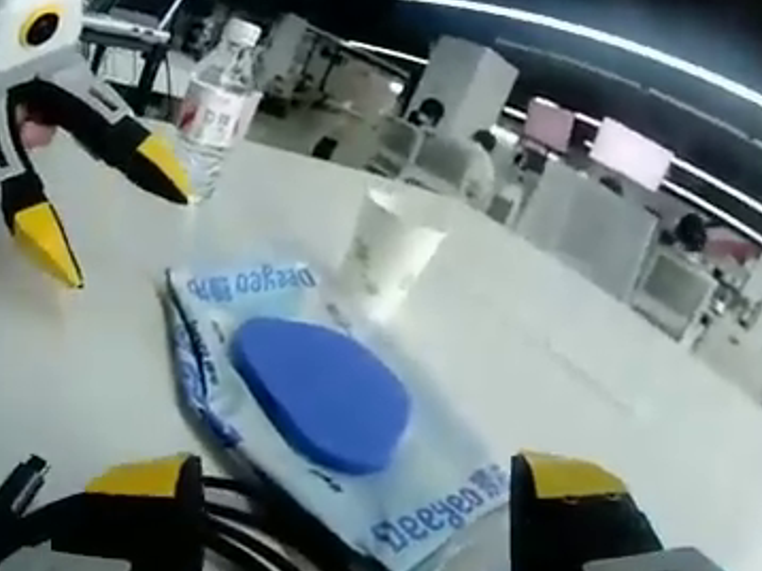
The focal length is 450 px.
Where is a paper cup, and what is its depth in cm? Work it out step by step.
Pixel: (399, 231)
Endpoints: (354, 234), (422, 269)
Span in pixels = √((422 - 354)² + (269 - 234)²) = 76 px
Physical span ≈ 5.7 cm
Distance = focal length · physical span / span in pixels = 450 · 5.7 / 76 = 33.8 cm
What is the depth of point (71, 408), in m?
0.155
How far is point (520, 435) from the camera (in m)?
0.272
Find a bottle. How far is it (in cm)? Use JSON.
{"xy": [218, 103], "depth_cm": 36.5}
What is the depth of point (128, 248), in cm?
29.1
